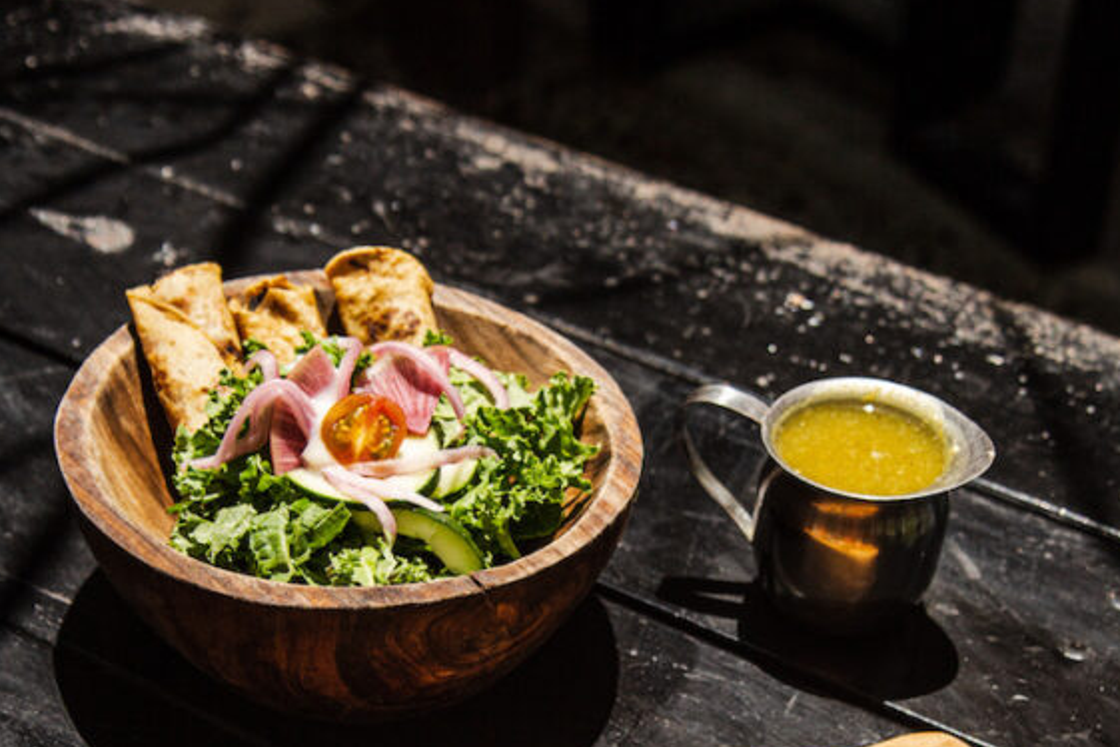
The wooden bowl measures 159 millimeters across.
